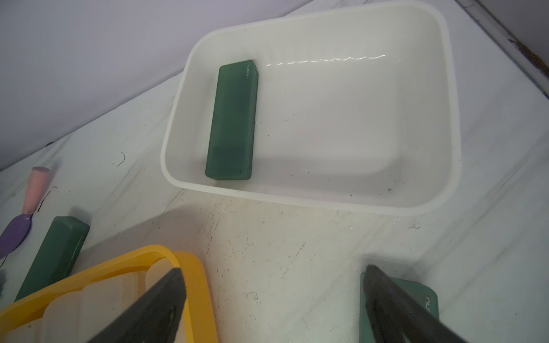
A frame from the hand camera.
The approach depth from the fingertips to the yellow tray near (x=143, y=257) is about 11.3 centimeters.
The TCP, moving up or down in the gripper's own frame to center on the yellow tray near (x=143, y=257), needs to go 12.5 centimeters down.
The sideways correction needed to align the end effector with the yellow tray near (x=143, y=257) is 16.9 centimeters to the left.
